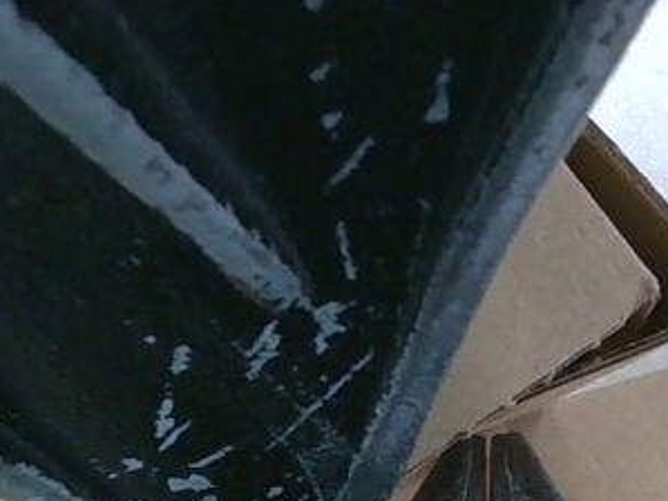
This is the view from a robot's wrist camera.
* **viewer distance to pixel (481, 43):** 48 mm
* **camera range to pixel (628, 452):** 195 mm
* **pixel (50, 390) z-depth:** 60 mm
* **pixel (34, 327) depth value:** 57 mm
